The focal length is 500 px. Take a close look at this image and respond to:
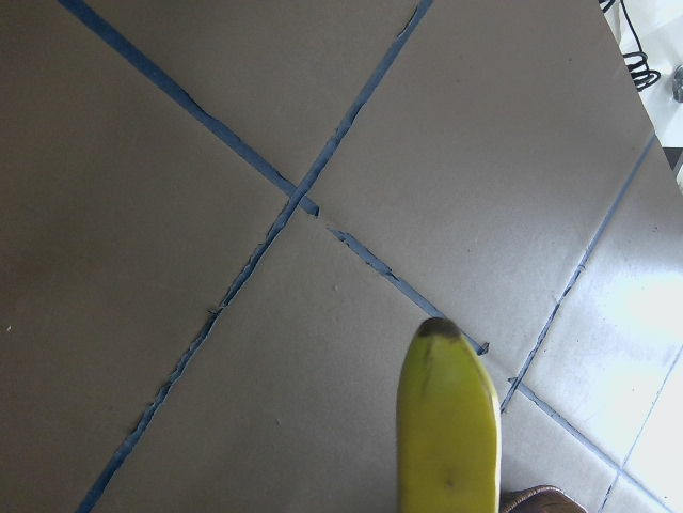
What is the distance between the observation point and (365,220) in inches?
17.32

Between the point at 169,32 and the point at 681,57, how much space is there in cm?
92.1

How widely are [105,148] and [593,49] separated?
1.770ft

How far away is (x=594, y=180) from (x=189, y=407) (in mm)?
543

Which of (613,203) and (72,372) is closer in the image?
(72,372)

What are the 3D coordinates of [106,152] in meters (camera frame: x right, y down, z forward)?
(-0.150, -0.068, 0.315)

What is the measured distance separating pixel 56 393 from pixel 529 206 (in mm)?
490

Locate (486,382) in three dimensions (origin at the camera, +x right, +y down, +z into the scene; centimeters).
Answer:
(5.2, 4.4, 17.8)

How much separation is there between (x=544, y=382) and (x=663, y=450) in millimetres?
489

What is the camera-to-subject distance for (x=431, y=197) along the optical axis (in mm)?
478

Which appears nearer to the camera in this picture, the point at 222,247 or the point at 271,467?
the point at 222,247

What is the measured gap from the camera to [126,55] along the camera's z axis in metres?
0.311

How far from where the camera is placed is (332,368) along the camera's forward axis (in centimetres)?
45.2

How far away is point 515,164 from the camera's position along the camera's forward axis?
1.756 feet

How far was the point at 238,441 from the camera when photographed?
412 mm

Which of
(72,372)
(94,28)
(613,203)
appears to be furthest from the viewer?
(613,203)

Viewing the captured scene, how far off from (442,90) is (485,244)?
17.0 cm

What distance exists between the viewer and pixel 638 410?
84.1 cm

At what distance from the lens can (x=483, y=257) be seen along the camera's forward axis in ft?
1.762

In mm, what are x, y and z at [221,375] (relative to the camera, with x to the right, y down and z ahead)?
(-95, 92, 391)

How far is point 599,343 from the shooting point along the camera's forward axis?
2.348ft

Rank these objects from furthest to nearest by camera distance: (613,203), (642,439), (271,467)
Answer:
(642,439) > (613,203) > (271,467)

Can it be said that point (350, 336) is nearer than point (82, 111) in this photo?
No
